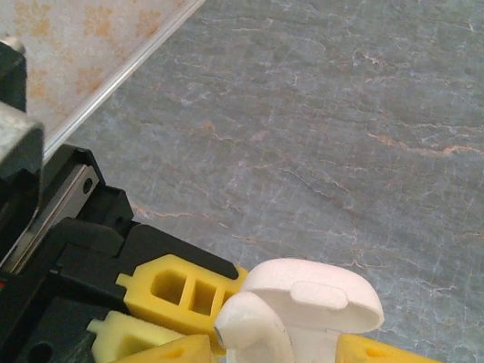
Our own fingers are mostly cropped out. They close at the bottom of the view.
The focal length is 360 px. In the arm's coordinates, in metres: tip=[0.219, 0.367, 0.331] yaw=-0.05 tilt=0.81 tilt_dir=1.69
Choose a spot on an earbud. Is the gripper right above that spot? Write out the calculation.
Earbud: at (247, 322)
Where the gripper would land: (277, 350)
Error right in the image ≈ -0.007 m
Error up in the image ≈ 0.008 m
Image right, in the arm's axes = (cos(yaw), sin(yaw)) = (cos(-0.05), sin(-0.05)) = (0.999, -0.050)
Image up, in the arm's axes = (-sin(yaw), cos(yaw)) = (0.050, 0.999)
Move = error right × image right + error up × image up = -0.007 × (0.999, -0.050) + 0.008 × (0.050, 0.999) = (-0.007, 0.008) m
Goal = tip + move = (0.219, 0.367) + (-0.007, 0.008) = (0.212, 0.375) m
Distance to move = √((-0.007)² + 0.008²) = 0.011 m
Lined up (within 0.02 m)? 0.011 < 0.02, so yes
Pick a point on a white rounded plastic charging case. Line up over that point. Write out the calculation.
White rounded plastic charging case: at (321, 301)
Where the gripper would land: (277, 350)
Error right in the image ≈ 0.012 m
Error up in the image ≈ 0.013 m
Image right, in the arm's axes = (cos(yaw), sin(yaw)) = (cos(-0.05), sin(-0.05)) = (0.999, -0.050)
Image up, in the arm's axes = (-sin(yaw), cos(yaw)) = (0.050, 0.999)
Move = error right × image right + error up × image up = 0.012 × (0.999, -0.050) + 0.013 × (0.050, 0.999) = (0.013, 0.012) m
Goal = tip + move = (0.219, 0.367) + (0.013, 0.012) = (0.232, 0.379) m
Distance to move = √(0.013² + 0.012²) = 0.018 m
Lined up already (within 0.02 m)? 0.018 < 0.02, so yes
